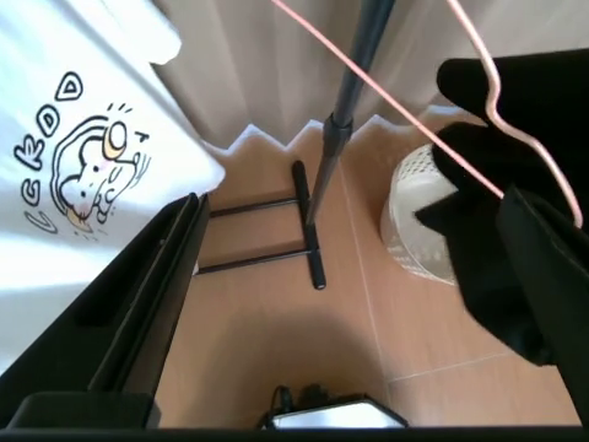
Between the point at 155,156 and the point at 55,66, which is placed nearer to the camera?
the point at 55,66

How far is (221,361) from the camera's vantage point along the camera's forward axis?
1159mm

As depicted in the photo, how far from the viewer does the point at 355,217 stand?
1269 mm

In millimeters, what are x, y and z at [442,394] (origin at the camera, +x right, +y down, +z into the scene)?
(452, 529, 1176)

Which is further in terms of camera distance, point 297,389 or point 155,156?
point 297,389

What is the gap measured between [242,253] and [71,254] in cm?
79.3

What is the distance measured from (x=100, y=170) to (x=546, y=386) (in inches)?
54.41

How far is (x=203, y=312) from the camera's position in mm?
1186

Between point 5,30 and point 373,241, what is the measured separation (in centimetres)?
107.5

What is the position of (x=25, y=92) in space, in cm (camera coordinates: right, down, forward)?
(-23.0, -11.0, 35.6)

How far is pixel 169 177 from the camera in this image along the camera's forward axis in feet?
2.268

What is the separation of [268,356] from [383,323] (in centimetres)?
36.1

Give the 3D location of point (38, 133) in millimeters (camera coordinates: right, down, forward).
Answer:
(-239, -83, 390)

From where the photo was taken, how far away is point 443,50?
876mm

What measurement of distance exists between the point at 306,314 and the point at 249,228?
1.023ft

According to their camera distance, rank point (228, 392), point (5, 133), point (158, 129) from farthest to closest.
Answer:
point (228, 392) > point (158, 129) > point (5, 133)

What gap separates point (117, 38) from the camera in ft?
1.432

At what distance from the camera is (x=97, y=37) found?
1.336 feet

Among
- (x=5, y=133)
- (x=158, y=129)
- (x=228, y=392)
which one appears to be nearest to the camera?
(x=5, y=133)

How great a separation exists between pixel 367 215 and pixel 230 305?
1.668ft

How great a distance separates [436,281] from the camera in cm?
124.1

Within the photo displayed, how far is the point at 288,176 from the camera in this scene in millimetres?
1274
